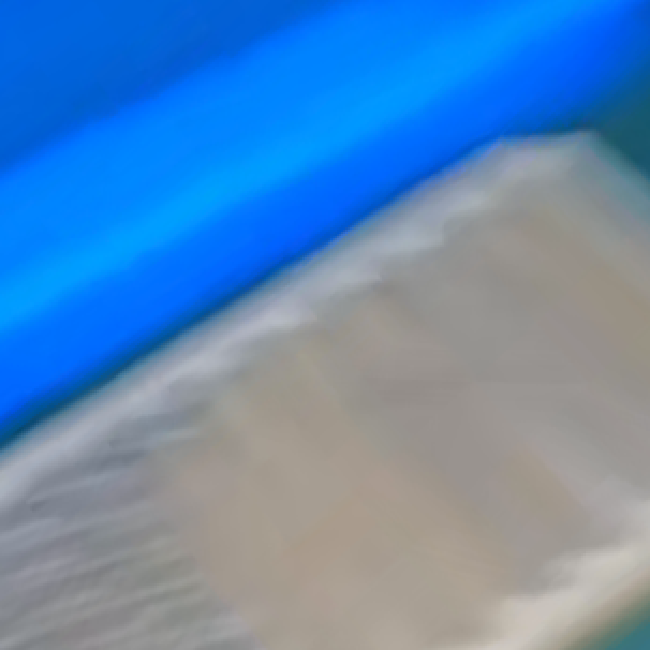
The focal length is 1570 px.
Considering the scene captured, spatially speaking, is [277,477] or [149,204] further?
[149,204]

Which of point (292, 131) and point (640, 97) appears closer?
point (640, 97)

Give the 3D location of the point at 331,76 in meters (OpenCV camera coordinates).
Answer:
(0.003, -0.113, 0.724)

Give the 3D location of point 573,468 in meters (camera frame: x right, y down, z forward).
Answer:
(0.085, 0.050, 0.545)

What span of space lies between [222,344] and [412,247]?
0.084 meters

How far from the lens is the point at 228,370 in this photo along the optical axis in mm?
567

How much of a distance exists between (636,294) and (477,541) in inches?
4.83

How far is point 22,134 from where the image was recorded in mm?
729

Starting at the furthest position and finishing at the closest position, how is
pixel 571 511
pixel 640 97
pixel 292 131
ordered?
pixel 292 131, pixel 640 97, pixel 571 511

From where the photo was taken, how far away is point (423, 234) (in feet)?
1.988

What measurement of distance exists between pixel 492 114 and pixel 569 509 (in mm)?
223

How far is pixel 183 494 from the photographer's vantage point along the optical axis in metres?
0.535

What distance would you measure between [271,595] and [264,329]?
11.0 centimetres

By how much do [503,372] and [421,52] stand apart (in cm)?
20.1

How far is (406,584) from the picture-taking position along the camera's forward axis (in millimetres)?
513

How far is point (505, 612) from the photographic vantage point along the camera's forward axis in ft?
1.654

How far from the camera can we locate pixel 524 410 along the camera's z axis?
558 mm

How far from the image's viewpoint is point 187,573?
0.515 m

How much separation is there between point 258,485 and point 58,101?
0.271m

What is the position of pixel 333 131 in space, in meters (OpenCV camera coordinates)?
(0.004, -0.088, 0.726)

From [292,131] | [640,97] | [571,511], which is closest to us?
[571,511]

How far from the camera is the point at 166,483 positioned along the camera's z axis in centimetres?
53.8
